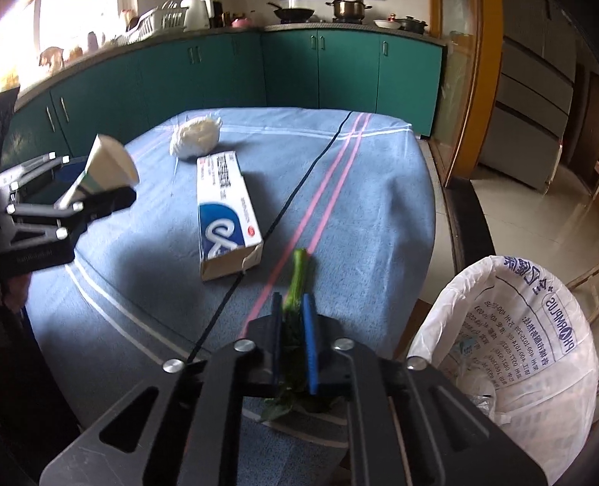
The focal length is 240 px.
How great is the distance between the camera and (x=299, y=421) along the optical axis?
9.2cm

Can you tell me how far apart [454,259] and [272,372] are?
912 mm

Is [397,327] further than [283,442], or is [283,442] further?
[397,327]

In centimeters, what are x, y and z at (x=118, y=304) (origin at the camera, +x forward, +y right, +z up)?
(13.6, -13.6, -4.7)

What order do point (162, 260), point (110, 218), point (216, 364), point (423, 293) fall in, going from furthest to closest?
point (423, 293)
point (110, 218)
point (162, 260)
point (216, 364)

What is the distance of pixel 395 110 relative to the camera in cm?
138.2

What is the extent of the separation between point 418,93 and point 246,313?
5.688 ft

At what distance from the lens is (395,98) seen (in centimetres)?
131.6

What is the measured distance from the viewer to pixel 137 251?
0.561 feet

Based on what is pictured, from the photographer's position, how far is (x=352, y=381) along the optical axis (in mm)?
61

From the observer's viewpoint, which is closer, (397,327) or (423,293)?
(397,327)

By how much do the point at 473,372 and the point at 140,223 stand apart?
44.6 cm

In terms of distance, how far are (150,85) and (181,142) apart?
2.732 ft

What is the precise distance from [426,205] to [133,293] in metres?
0.263

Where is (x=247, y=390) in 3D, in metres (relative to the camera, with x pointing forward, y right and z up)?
(0.063, -0.016, -0.047)

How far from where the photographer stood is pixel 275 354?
0.246ft

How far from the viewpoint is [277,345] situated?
8.0cm

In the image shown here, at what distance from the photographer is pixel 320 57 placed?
1258mm

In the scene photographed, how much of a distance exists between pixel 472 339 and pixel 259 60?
189.2cm

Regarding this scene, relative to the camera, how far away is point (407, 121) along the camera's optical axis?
1409 mm

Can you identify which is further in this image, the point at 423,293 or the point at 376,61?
the point at 376,61

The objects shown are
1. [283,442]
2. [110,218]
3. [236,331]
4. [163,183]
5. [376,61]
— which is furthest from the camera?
[376,61]

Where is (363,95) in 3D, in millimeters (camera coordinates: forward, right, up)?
(1384, 452, 1029)
